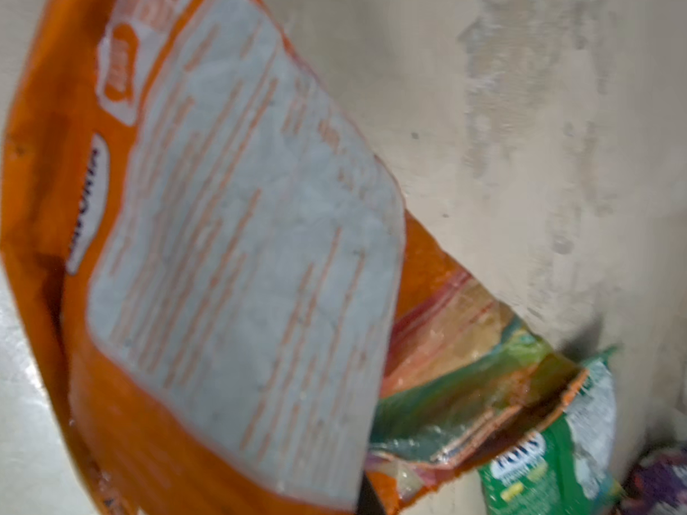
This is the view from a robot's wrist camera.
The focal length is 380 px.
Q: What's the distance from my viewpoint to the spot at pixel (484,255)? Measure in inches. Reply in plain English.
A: From the lens, the spot at pixel (484,255) is about 9.7 in away.
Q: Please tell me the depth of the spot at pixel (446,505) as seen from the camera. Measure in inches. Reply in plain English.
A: The z-distance from the camera to the spot at pixel (446,505) is 12.1 in.
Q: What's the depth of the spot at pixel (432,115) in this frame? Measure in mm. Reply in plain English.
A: Measured from the camera, the spot at pixel (432,115) is 194 mm away.
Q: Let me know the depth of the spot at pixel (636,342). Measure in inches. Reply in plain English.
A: Looking through the camera, the spot at pixel (636,342) is about 15.3 in away.
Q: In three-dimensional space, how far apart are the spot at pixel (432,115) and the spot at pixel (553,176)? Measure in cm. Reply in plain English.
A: distance from the spot at pixel (432,115) to the spot at pixel (553,176) is roughly 10.8 cm
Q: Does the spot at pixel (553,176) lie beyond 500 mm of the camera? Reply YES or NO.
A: NO.
